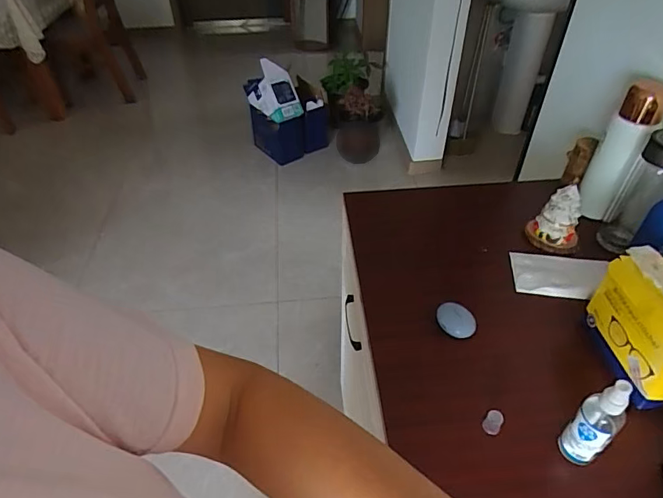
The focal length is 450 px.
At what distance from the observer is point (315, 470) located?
0.267m

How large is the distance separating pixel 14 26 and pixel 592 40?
2413mm

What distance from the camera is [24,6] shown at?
2.101 meters

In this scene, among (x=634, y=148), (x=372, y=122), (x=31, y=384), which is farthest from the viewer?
(x=372, y=122)

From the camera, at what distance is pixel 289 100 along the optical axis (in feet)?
6.511

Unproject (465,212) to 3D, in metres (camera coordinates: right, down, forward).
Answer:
(0.246, -0.067, 0.830)

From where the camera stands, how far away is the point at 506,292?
0.711 meters

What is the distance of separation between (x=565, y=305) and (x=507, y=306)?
0.085 m

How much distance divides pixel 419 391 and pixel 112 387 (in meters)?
0.435

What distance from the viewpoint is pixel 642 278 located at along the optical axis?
55.0cm

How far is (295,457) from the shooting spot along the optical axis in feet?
0.891

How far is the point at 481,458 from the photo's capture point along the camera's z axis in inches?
21.16

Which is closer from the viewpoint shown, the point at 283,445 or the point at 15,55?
the point at 283,445

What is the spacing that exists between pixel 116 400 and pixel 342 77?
240.2cm

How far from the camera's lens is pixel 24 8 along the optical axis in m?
2.098

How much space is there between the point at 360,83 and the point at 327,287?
46.96 inches

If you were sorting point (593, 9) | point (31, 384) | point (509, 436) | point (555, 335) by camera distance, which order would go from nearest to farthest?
1. point (31, 384)
2. point (509, 436)
3. point (555, 335)
4. point (593, 9)

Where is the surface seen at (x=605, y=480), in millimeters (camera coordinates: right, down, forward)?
(308, 260, 509)

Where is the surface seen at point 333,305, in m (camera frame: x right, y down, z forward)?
(0.008, 0.203, 1.628)

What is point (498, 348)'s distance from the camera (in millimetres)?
635

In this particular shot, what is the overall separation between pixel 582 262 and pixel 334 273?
1.069 m

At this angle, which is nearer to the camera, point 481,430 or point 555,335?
point 481,430

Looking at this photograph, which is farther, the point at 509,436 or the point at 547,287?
the point at 547,287
